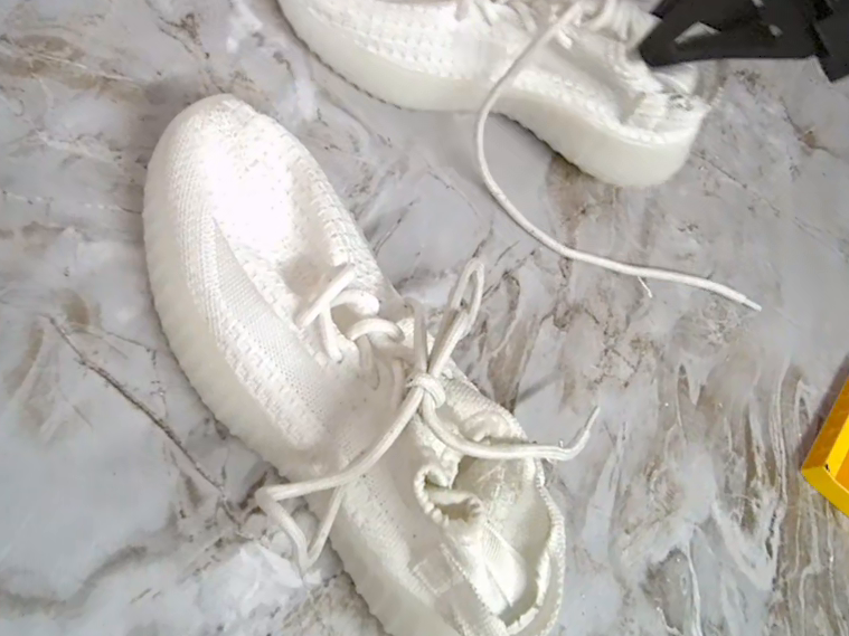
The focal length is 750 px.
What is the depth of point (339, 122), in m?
0.371
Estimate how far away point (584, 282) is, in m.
0.407
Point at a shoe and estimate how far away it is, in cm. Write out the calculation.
Position in the image: (313, 360)
Opposite edges: (247, 443), (479, 306)
Apparent span = √((479 − 247)² + (443 − 306)²) = 269 px
True span ≈ 10.5 cm
Distance = focal length × true span ÷ apparent span = 750 × 10.5 ÷ 269 = 29.3 cm
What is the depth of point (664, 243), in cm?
44.2
